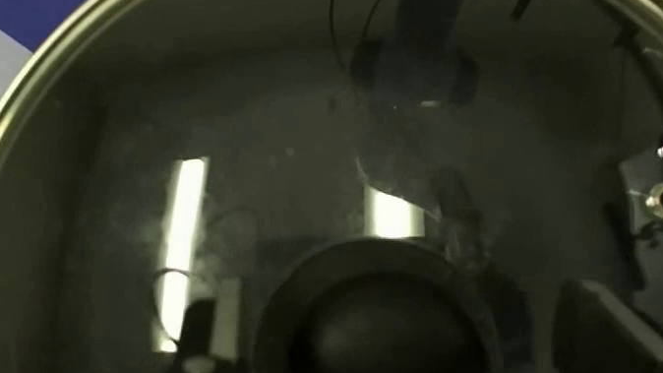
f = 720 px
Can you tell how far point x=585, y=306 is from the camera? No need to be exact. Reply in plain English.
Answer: Somewhere near 15 cm.
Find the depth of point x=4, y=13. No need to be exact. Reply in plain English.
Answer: Estimated at 31 cm.
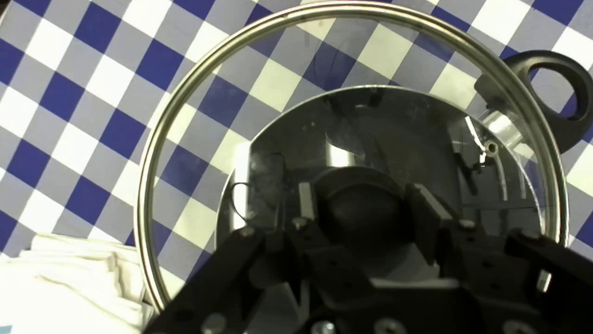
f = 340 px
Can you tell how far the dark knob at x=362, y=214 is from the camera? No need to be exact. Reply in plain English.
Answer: Somewhere near 15 cm.
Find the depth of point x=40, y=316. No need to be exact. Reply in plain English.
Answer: Estimated at 36 cm.
